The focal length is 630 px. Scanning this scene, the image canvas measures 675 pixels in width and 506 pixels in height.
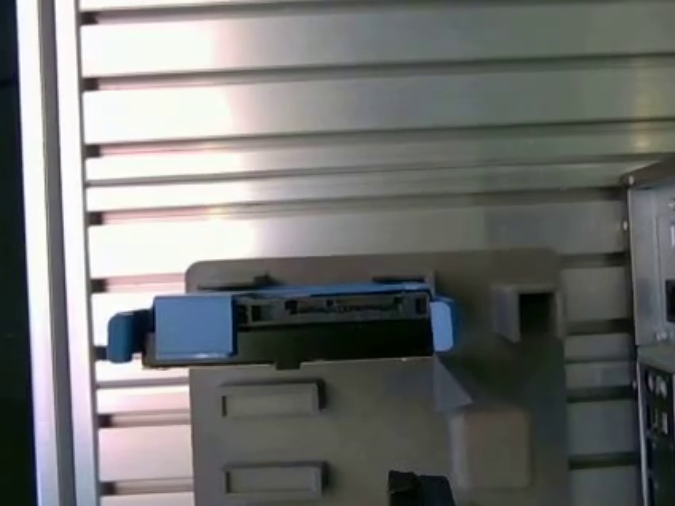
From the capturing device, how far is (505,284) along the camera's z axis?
1.184 feet

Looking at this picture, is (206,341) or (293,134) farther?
(293,134)

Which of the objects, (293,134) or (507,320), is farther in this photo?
(293,134)

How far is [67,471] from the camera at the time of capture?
0.384 meters

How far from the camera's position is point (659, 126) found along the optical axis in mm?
363

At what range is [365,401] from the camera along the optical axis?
0.362m

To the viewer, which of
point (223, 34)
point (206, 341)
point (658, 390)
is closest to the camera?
point (206, 341)

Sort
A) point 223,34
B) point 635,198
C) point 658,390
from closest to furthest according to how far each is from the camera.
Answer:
point 658,390 → point 635,198 → point 223,34

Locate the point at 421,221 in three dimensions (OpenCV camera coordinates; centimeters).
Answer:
(5.0, -1.8, 37.0)

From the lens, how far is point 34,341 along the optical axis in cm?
38.0

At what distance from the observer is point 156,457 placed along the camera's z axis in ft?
1.236

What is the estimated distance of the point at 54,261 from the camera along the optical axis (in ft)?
1.257

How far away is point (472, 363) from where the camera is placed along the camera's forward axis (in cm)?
36.1

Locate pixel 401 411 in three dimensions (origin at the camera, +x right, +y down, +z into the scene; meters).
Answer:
(0.037, 0.091, 0.361)

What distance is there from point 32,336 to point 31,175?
0.095 m

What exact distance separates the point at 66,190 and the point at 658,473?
0.373 metres

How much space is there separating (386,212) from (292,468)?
15.6 centimetres

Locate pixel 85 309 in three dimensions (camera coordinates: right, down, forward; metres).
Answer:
(-0.147, 0.033, 0.379)

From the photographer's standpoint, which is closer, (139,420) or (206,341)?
(206,341)

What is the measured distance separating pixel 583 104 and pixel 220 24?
0.222 meters

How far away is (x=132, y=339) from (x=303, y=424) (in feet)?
0.558

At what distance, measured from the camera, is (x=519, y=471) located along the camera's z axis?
8.77 inches

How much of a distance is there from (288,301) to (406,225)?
0.164 meters
